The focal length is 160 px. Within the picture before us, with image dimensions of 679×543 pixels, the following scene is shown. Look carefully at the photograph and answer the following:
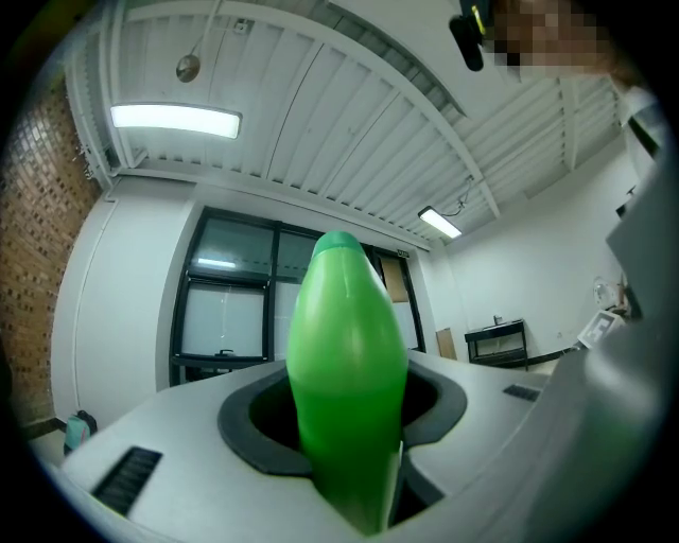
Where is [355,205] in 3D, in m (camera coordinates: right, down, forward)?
(0.213, -0.913, 2.188)

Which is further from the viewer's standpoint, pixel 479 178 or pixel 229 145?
pixel 479 178

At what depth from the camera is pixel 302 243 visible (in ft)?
6.93

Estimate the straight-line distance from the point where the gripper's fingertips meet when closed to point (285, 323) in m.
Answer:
1.69

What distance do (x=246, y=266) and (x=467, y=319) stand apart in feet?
12.30

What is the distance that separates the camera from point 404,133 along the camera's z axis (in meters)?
1.25

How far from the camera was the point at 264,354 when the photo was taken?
4.389 ft

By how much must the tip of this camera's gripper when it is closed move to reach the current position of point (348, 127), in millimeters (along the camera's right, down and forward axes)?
(62, -1368, 1098)

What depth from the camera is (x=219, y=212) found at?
155.4 cm

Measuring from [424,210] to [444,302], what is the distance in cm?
206.6

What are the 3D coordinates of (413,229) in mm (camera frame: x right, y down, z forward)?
(1369, -757, 2859)

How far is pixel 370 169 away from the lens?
165.5cm

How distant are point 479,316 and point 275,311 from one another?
3.41 m

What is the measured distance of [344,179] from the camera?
1.77 m

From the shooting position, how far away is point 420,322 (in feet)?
8.73

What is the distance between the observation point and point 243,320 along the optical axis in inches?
54.21

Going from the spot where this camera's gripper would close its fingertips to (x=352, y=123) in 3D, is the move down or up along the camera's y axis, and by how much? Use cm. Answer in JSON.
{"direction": "up", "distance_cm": 138.7}

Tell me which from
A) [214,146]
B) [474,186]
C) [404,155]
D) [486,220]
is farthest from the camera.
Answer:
[486,220]

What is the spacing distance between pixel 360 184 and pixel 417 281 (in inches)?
80.10

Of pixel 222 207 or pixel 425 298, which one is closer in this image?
pixel 222 207

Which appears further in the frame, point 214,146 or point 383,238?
point 383,238

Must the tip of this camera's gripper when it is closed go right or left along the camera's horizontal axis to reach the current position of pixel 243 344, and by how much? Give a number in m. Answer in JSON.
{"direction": "left", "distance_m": 0.917}

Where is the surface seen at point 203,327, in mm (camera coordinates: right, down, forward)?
(-1248, 525, 1154)

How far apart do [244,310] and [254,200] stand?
1.18 metres

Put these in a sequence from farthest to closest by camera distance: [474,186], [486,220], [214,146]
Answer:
[486,220] → [474,186] → [214,146]

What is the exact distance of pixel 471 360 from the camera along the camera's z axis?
2.09 m

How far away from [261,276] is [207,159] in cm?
140.1
